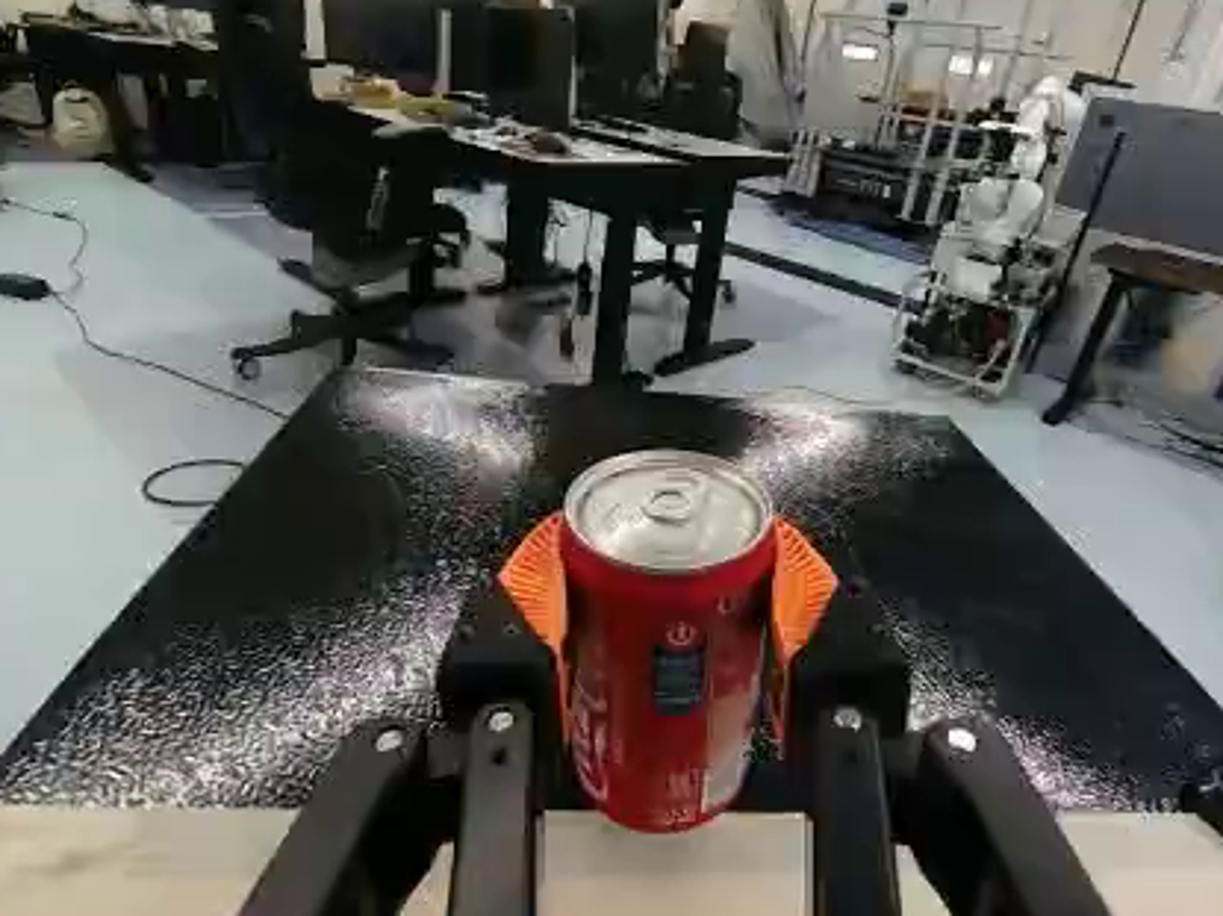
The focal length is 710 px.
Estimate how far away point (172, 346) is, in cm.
225.3
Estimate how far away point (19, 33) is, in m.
4.353
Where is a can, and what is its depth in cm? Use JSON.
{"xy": [664, 540], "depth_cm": 17.6}
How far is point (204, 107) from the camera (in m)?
4.612
